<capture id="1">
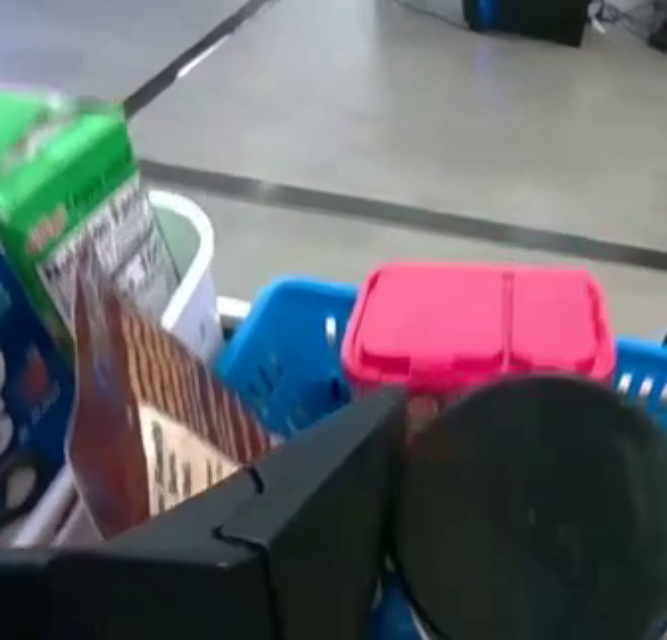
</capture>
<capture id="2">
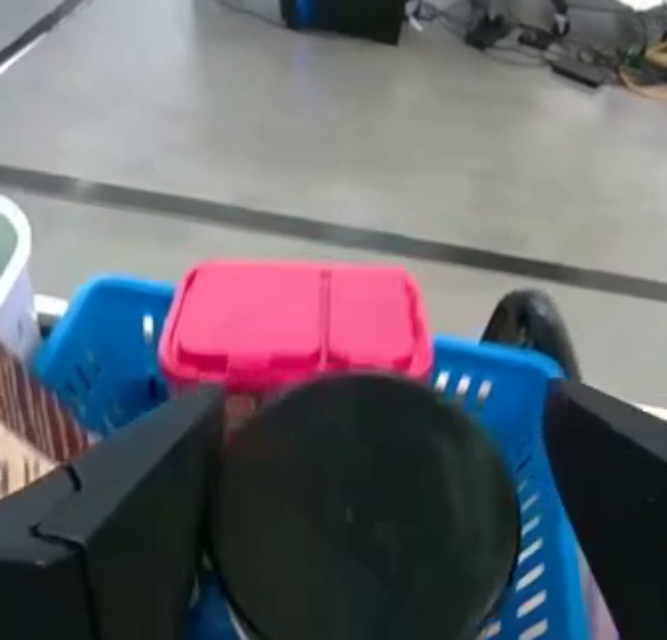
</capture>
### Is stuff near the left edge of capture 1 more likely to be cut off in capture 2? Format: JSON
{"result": "yes"}

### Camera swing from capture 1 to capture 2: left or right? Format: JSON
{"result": "right"}

